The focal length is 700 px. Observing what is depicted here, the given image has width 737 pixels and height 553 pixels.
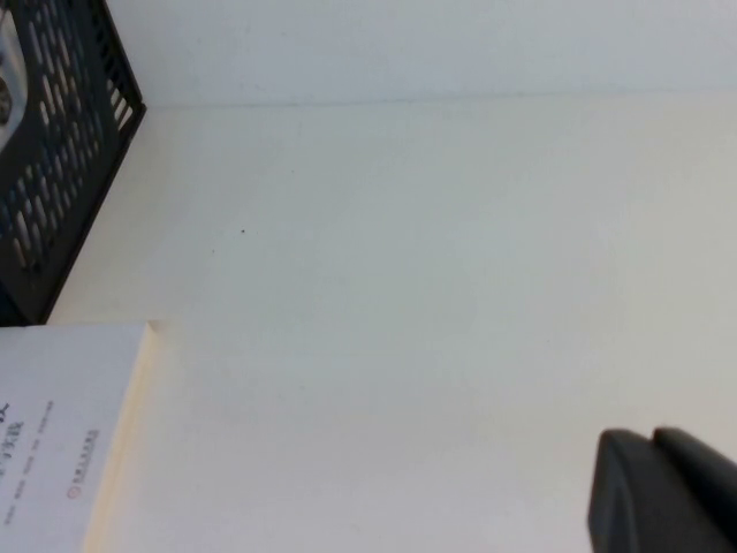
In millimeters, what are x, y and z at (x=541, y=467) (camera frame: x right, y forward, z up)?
(93, 371, -93)

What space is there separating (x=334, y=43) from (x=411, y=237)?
188mm

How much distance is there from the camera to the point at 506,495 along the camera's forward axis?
1.188 feet

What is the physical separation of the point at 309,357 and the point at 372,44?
0.279 metres

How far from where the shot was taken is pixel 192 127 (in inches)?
23.88

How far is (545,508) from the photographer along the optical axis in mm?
356

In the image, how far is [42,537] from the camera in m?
0.357

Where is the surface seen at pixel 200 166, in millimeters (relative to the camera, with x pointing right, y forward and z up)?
(-134, 569, 102)

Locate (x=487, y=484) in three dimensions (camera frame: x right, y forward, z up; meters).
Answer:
(0.064, 0.367, -0.101)

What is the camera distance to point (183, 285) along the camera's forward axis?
48.2 cm

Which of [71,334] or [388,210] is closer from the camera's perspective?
[71,334]

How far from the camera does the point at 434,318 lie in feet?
1.456

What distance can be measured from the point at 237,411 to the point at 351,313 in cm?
9.6

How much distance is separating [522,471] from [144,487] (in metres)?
0.203

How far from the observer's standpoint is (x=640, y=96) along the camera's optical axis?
583mm

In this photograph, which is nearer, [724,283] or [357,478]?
[357,478]

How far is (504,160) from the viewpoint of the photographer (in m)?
0.541

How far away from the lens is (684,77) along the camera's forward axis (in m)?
0.572

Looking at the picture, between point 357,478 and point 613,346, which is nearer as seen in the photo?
point 357,478

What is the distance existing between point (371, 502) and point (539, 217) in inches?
9.52

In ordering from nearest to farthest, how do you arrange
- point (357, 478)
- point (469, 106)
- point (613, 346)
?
point (357, 478) → point (613, 346) → point (469, 106)

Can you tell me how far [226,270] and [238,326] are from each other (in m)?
0.054

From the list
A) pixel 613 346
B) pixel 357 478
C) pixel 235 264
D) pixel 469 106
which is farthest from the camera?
pixel 469 106
